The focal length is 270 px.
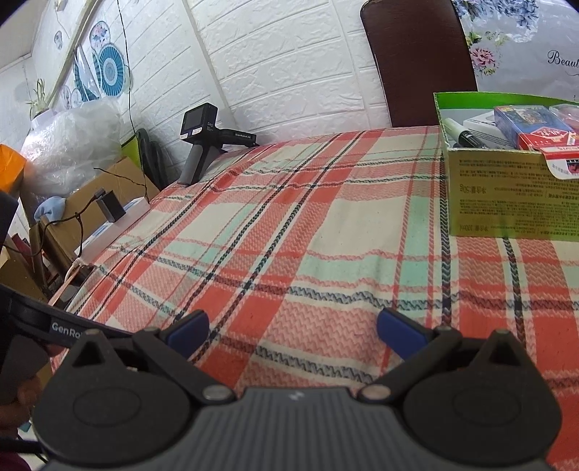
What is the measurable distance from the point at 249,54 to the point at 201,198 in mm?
344

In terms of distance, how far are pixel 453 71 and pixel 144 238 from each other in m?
0.560

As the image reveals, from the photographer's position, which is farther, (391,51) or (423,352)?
(391,51)

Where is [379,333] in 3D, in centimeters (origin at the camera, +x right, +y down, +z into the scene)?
(4.2, 4.3, 13.0)

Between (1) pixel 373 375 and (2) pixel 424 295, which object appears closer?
(1) pixel 373 375

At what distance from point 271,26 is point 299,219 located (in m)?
0.439

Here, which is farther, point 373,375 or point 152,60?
point 152,60

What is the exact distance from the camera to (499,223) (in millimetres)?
148

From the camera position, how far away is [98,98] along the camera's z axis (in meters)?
0.708

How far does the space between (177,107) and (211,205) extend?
47.7cm

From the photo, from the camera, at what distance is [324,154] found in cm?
39.0

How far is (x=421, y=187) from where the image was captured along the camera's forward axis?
232mm

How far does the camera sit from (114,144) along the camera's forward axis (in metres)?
0.632

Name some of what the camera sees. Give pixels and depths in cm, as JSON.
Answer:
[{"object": "green cardboard box", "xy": [507, 196], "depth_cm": 13.2}, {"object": "white brick-pattern wall", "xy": [290, 65], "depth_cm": 44.9}]

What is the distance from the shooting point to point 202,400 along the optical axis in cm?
5.2

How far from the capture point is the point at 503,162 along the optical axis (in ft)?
0.396

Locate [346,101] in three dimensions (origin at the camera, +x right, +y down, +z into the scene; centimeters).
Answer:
(9.6, -28.4, 45.7)

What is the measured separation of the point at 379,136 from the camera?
15.71 inches
